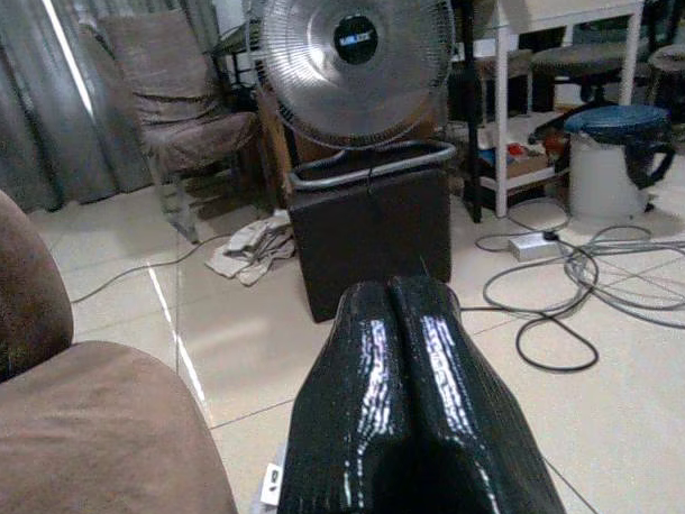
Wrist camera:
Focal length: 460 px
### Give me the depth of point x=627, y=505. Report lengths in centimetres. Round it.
60

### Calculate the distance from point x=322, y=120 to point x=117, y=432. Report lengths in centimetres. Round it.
78

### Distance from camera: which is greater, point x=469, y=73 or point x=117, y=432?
point x=469, y=73

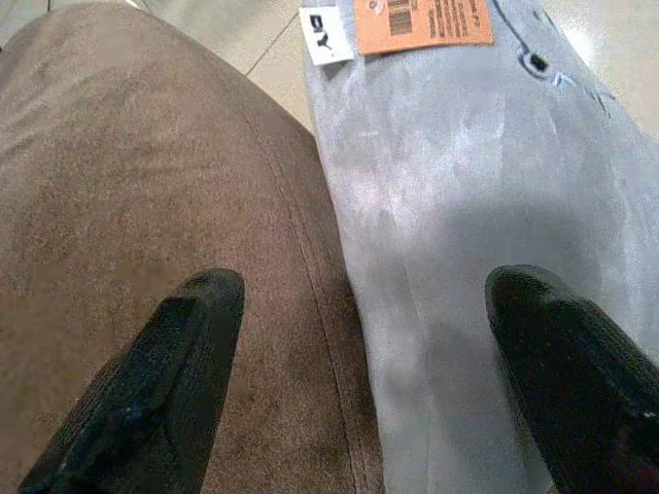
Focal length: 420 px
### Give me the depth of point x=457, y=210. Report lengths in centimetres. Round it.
12

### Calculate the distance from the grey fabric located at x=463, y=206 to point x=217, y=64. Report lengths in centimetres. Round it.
21

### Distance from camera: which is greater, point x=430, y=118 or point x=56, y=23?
point x=56, y=23

